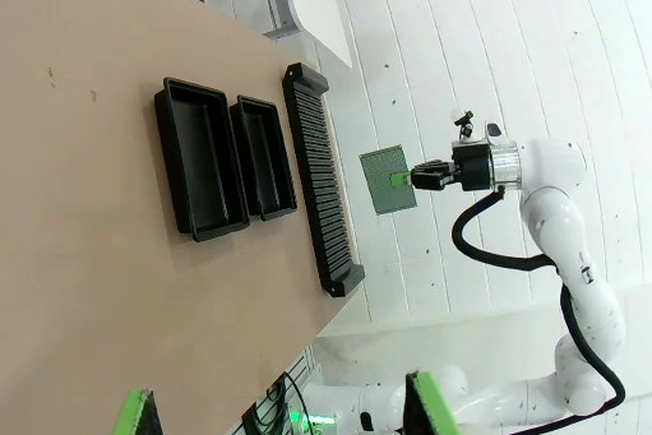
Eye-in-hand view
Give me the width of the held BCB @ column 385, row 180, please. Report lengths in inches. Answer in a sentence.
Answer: The true width of the held BCB @ column 385, row 180 is 2.9 in.
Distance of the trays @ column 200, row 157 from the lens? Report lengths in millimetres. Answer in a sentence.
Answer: The depth of the trays @ column 200, row 157 is 579 mm.
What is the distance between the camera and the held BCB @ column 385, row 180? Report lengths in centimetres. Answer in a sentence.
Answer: Looking through the camera, the held BCB @ column 385, row 180 is about 80.6 cm away.
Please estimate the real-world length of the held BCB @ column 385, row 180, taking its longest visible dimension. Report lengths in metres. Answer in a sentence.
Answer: In the real world, the longest dimension of the held BCB @ column 385, row 180 is about 0.115 m.
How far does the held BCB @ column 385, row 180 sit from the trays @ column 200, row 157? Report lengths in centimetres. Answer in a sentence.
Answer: distance from the trays @ column 200, row 157 to the held BCB @ column 385, row 180 is roughly 36.3 cm
